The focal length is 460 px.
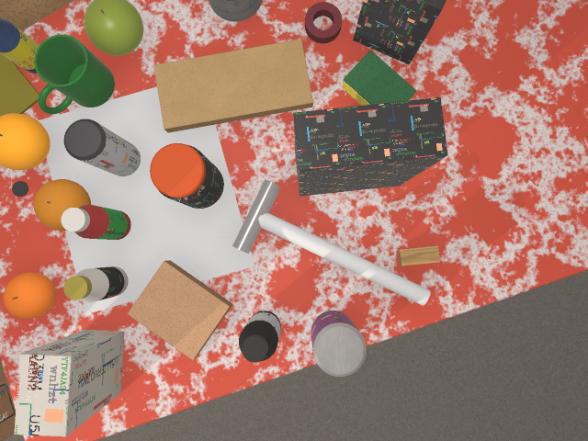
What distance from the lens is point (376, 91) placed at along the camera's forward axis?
0.67m

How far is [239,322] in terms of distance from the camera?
68.6 centimetres

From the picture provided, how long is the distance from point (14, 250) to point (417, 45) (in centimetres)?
67.0

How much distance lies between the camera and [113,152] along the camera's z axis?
1.977ft

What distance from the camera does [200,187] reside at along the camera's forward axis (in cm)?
57.6

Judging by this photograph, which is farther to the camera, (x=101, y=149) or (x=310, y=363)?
(x=310, y=363)

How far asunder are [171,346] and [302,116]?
0.41m

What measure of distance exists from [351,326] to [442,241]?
22.1 centimetres

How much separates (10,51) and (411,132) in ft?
1.85

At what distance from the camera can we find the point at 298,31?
28.08 inches

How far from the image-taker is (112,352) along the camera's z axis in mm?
645

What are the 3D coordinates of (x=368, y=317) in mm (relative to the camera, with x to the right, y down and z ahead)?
(112, 145, 685)

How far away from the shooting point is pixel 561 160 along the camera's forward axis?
2.283 ft

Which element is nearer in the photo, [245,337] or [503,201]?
[245,337]

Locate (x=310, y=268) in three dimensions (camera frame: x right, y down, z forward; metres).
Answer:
(0.026, 0.073, 0.690)

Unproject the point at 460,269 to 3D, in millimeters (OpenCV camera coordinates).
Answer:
(251, 74, 687)

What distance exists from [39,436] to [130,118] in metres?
0.50

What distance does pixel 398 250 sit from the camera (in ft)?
2.26

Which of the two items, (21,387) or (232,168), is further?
(232,168)

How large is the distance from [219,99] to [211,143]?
6.7 cm

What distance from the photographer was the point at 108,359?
633 mm
